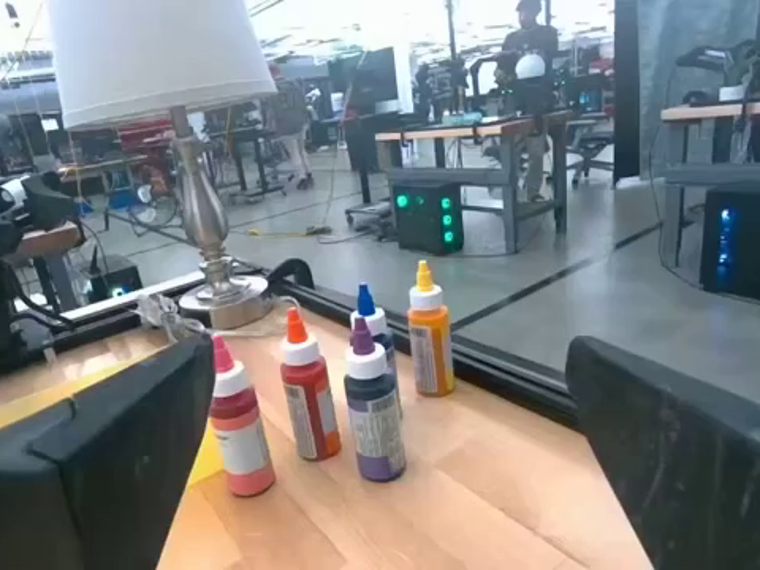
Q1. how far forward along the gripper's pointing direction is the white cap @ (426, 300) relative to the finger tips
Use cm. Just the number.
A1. 30.0

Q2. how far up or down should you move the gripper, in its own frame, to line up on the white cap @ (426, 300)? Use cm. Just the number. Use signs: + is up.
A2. -10.8

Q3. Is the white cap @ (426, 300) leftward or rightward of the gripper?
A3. right

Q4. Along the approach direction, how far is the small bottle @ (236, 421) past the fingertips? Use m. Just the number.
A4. 0.196

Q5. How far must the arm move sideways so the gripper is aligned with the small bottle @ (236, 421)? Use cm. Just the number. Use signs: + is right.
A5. -7.8

